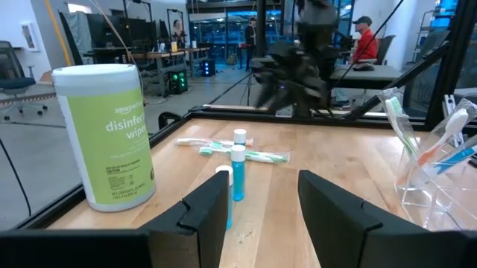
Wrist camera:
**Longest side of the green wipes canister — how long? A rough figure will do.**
22 centimeters

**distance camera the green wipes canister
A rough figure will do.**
31 centimeters

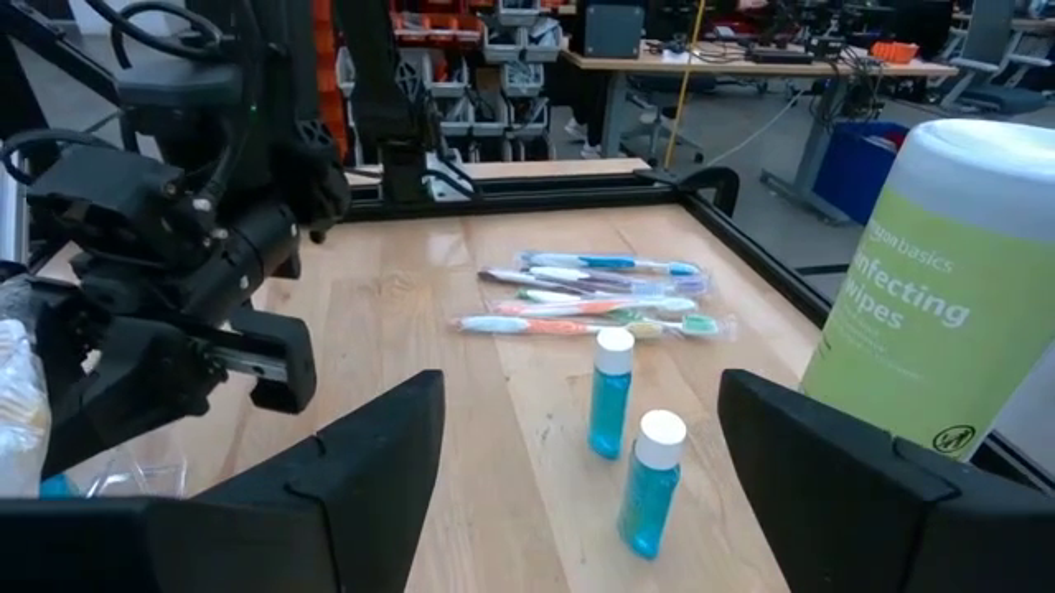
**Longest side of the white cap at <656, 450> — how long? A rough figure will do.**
3 centimeters

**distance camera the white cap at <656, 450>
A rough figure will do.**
26 centimeters

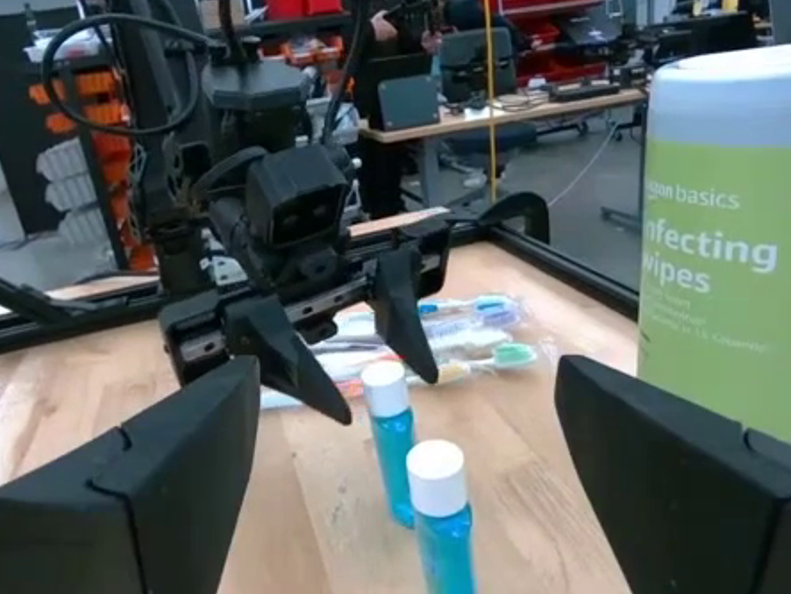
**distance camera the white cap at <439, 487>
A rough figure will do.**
22 centimeters

